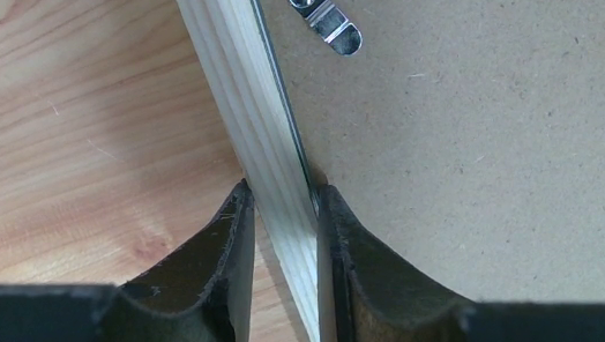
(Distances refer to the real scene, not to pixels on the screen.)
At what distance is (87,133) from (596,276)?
0.20 metres

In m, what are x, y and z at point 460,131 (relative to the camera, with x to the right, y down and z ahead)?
(0.050, -0.013, 0.159)

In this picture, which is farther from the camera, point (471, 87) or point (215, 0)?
point (471, 87)

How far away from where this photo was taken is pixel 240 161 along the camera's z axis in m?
0.14

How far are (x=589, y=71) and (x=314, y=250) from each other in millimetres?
102

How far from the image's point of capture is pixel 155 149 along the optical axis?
0.14 m

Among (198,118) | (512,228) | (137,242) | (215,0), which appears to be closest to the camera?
(215,0)

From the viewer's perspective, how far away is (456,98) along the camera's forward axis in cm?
15.1

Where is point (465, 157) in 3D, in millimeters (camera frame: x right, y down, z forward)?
(53, -5, 165)

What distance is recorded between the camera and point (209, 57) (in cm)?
12.5

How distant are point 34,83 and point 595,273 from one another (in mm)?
216

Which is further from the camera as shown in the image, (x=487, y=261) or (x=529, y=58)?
(x=487, y=261)

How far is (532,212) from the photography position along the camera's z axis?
183 mm

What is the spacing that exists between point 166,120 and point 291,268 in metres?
0.07

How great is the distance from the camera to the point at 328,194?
0.13 meters

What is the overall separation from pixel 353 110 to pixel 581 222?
0.11 meters

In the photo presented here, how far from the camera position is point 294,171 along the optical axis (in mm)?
148

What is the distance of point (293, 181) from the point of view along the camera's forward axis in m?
0.15

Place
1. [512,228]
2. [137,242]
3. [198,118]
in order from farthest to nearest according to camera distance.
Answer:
[512,228] → [137,242] → [198,118]

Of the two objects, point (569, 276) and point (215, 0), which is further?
point (569, 276)

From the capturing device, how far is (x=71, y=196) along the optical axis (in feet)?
0.49

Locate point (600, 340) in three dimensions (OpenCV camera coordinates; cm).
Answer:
(1.9, 1.1, 3.4)
